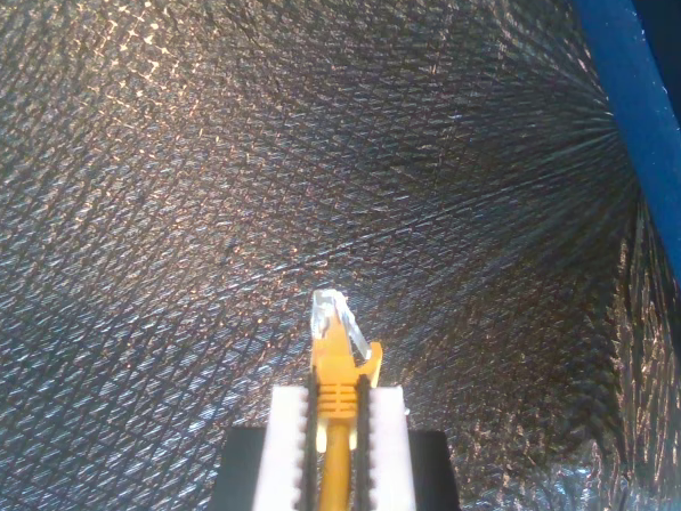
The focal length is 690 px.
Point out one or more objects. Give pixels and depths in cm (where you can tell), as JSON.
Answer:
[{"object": "cable", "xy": [334, 438]}, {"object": "black bubble-wrap mat", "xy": [199, 210], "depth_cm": 35.7}, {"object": "clear plug", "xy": [332, 311]}]

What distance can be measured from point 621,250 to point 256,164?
216 millimetres

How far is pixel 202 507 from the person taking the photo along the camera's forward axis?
0.33 m

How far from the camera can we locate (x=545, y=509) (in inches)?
14.31

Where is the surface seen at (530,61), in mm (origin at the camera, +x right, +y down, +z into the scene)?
(115, -117, 420)

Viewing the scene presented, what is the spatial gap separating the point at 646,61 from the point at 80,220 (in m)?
0.39

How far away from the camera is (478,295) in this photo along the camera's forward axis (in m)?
0.38

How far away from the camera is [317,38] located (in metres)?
0.39

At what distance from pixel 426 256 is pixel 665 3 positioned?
0.26 meters

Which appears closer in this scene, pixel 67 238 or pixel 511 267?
pixel 67 238

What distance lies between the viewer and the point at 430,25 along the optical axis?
0.41 metres

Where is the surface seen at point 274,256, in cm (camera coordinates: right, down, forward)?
(-3.4, 0.0, 36.1)

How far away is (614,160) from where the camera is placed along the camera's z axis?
1.384ft

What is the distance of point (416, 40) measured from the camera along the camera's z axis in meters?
0.40

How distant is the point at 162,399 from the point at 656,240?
294 millimetres

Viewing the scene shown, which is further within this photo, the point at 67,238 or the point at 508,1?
the point at 508,1

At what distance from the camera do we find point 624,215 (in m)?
0.41

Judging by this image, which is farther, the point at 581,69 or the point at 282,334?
the point at 581,69
